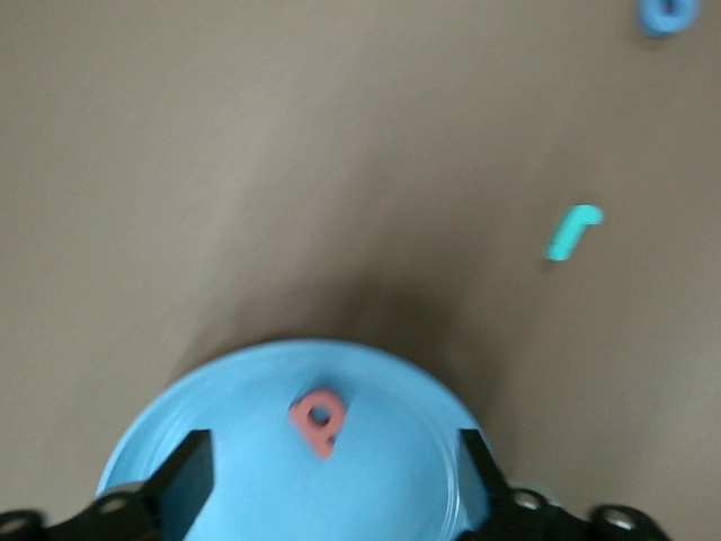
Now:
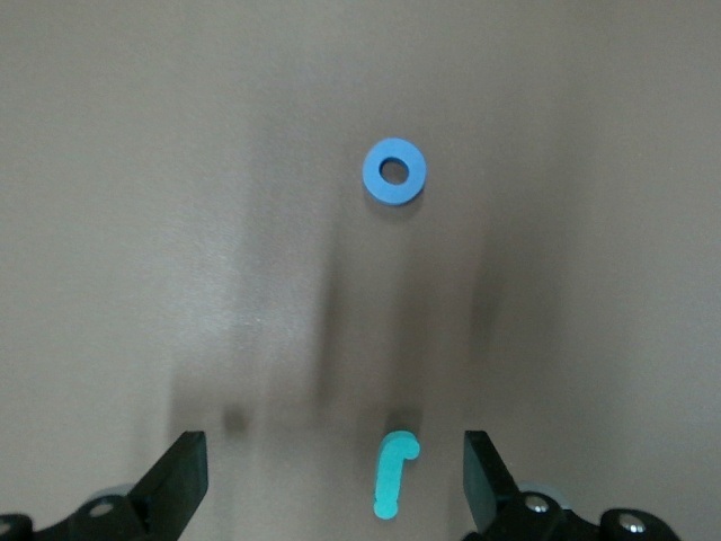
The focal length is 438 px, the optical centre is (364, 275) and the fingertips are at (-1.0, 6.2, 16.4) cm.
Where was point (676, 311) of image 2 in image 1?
out of view
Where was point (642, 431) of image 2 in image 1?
out of view
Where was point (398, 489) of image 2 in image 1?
[573, 243]
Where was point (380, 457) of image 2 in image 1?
[563, 219]
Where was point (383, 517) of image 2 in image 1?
[551, 259]
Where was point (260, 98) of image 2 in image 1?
out of view
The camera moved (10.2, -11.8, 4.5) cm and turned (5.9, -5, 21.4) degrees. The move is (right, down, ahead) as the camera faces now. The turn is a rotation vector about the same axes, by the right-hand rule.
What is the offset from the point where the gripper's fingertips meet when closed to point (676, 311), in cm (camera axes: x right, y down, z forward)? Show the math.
In image 1: out of view, so can't triangulate
Depth by eye: about 18.1 cm
Right of the camera: about 13.1 cm
Down from the camera: about 1.5 cm
From the fingertips = (right, down, depth) - fingertips = (13.1, 1.5, 18.1) - (-1.0, 6.2, 16.4) = (14.1, -4.7, 1.7) cm
Between the fingers? no
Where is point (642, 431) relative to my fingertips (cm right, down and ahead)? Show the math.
In image 1: out of view, so can't triangulate
Depth by eye: about 18.0 cm
Right of the camera: about 11.6 cm
Down from the camera: about 6.5 cm
From the fingertips = (right, down, depth) - fingertips = (11.6, 6.5, 18.0) - (-1.0, 6.2, 16.4) = (12.6, 0.3, 1.6) cm
Between the fingers? no
